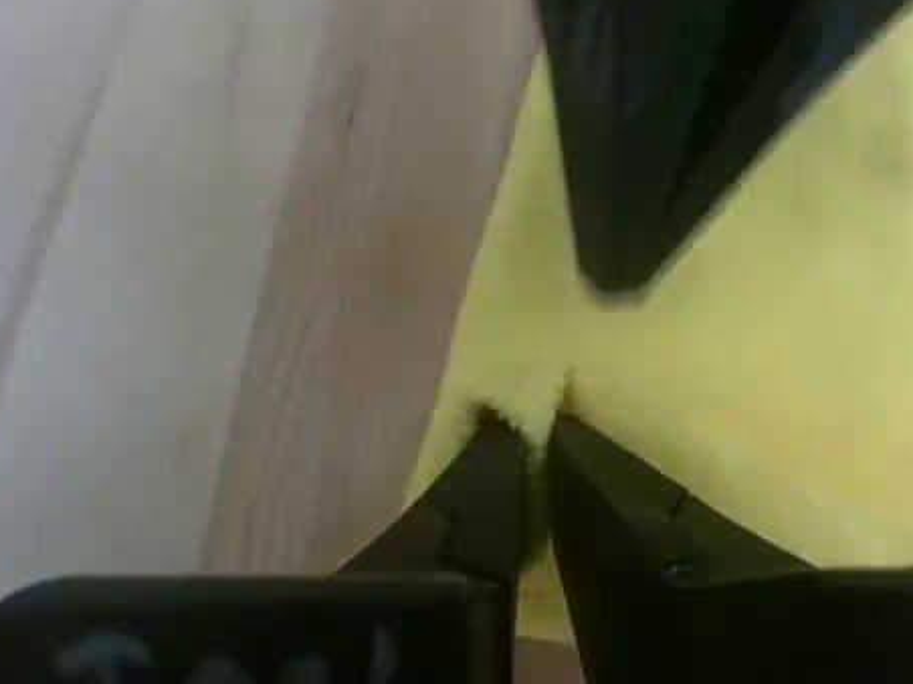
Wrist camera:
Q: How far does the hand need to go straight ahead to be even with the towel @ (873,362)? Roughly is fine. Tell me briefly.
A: 4 cm forward.
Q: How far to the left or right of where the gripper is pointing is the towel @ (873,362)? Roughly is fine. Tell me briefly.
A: Probably 8 cm to the right.
